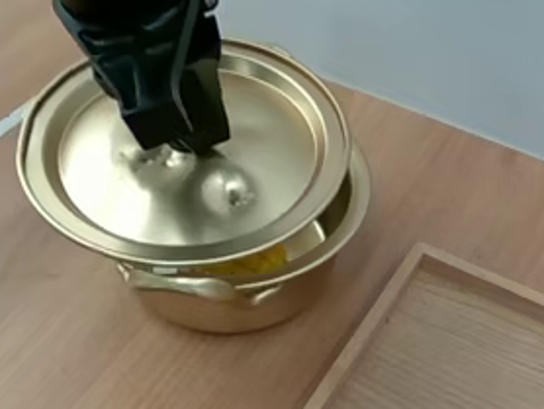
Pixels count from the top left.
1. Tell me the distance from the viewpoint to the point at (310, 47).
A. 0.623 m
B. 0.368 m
A
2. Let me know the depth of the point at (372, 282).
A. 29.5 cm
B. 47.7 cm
B
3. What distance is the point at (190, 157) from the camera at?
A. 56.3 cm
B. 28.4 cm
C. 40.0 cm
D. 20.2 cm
C
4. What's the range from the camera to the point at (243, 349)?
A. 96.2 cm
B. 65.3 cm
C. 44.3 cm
C
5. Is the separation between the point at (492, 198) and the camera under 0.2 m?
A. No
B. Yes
A
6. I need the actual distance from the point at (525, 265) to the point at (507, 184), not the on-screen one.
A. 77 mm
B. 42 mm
A
